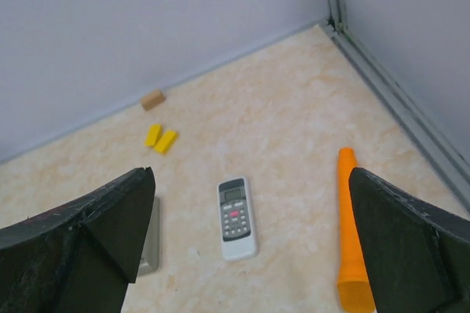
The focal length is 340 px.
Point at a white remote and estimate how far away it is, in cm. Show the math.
Position in the image: (237, 222)
Endpoints: (233, 178), (240, 260)
Apparent span = sqrt((240 - 233)^2 + (260 - 178)^2) = 82 px
Real span: about 13.1 cm
Depth = focal length * real span / apparent span = 340 * 13.1 / 82 = 54.3 cm
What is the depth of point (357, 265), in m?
0.42
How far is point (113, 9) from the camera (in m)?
0.66
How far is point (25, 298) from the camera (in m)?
0.07
